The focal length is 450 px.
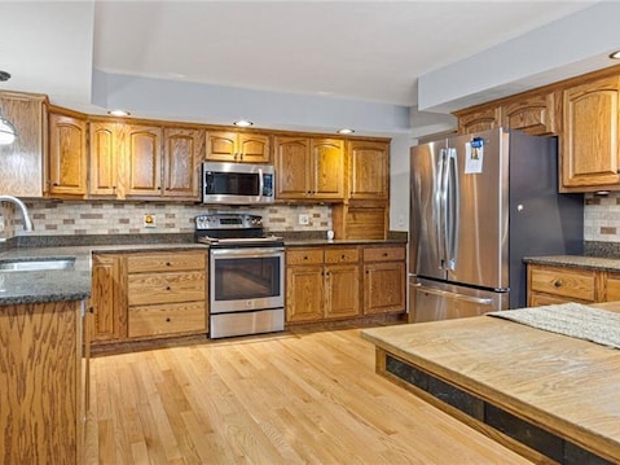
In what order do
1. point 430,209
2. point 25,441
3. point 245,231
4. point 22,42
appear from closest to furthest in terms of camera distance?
point 25,441 < point 22,42 < point 430,209 < point 245,231

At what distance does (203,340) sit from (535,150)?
2.90 m

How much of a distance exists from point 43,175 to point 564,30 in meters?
3.52

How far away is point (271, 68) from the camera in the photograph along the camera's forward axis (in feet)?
11.1

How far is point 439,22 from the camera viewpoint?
2663 mm

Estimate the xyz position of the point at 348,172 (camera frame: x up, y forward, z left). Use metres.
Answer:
(0.62, 4.78, -0.39)

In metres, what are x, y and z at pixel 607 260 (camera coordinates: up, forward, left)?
(-0.17, 2.91, -1.79)

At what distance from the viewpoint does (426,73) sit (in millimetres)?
3582

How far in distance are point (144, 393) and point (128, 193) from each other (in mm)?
1795

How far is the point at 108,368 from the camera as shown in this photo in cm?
316

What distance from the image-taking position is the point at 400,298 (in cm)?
475

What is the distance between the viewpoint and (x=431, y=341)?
1068 millimetres

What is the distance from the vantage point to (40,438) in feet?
5.10

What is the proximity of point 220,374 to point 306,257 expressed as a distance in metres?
1.52

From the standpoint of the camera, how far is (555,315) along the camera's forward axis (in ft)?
4.39

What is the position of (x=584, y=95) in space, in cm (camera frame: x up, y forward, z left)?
(84, 293, -167)

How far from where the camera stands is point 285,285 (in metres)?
4.19

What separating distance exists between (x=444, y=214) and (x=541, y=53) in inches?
44.7

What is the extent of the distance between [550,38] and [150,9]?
7.49ft

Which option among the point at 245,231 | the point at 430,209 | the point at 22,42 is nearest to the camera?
the point at 22,42

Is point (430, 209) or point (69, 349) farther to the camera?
point (430, 209)

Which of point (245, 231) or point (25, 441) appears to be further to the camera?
point (245, 231)

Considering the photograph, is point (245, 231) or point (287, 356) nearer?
point (287, 356)
